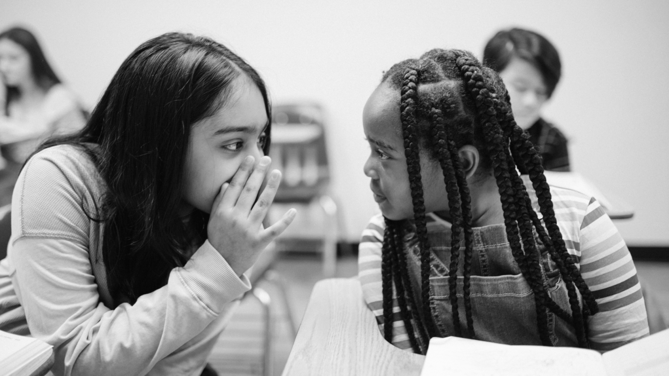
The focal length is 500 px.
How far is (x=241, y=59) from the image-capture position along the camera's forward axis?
978mm

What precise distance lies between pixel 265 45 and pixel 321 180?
101 cm

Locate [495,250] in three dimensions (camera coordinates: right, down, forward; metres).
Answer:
(0.26, 0.10, 0.80)

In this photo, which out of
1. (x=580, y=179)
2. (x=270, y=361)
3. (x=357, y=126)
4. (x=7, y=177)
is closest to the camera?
(x=580, y=179)

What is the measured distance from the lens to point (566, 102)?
2.92 metres

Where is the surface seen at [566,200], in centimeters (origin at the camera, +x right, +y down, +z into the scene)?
(38, 2, 81)

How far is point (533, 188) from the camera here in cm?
78

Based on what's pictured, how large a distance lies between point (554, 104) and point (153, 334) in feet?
9.08

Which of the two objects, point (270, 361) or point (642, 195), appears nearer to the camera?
point (270, 361)

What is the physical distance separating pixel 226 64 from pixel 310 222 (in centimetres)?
256

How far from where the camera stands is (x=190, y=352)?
2.98ft

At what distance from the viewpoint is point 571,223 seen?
0.79 metres

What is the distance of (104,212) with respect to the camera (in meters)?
0.87

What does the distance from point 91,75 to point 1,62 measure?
0.63 metres

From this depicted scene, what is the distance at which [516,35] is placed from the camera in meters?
1.96

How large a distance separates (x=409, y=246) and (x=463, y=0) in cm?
245

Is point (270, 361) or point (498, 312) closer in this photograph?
point (498, 312)

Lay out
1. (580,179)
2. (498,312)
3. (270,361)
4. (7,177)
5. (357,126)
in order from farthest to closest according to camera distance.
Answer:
(357,126)
(7,177)
(270,361)
(580,179)
(498,312)

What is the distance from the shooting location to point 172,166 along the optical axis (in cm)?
86

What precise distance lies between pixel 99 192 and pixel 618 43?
2.91 m

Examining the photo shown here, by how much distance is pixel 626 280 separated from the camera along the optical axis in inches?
30.2

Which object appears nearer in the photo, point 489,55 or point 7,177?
point 489,55

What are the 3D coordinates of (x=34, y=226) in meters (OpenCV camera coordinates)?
(-0.48, 0.06, 0.80)
